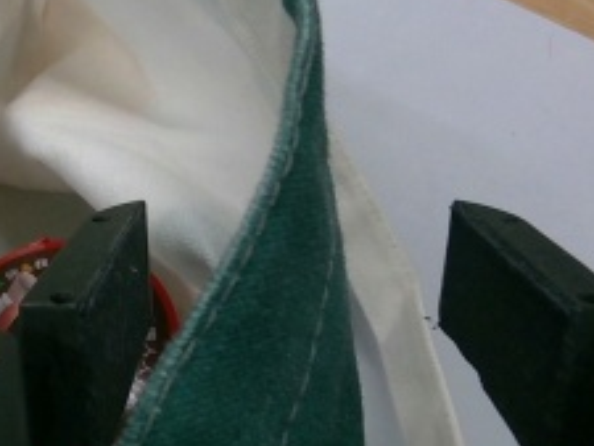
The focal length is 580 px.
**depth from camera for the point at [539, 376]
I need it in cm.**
7.8 cm

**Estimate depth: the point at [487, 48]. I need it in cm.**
35.3 cm

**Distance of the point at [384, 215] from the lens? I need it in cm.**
26.7 cm

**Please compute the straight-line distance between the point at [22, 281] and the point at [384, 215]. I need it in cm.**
16.5 cm

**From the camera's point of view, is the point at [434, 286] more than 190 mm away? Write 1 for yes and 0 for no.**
1

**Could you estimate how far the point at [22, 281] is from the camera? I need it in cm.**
14.9 cm

